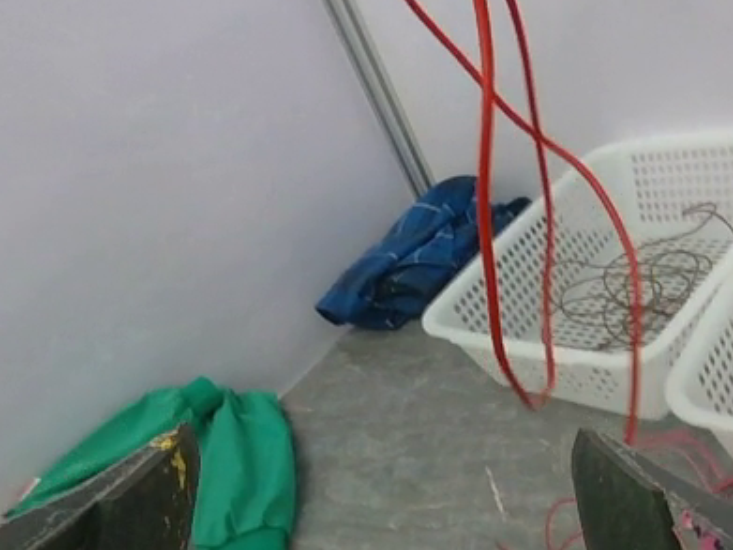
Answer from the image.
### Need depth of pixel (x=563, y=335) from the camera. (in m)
I'd estimate 0.750 m.

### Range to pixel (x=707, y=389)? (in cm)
Estimated at 48.5 cm.

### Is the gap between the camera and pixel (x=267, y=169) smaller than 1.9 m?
Yes.

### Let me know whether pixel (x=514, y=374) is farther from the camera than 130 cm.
No.

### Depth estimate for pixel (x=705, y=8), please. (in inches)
About 27.1 in from the camera.

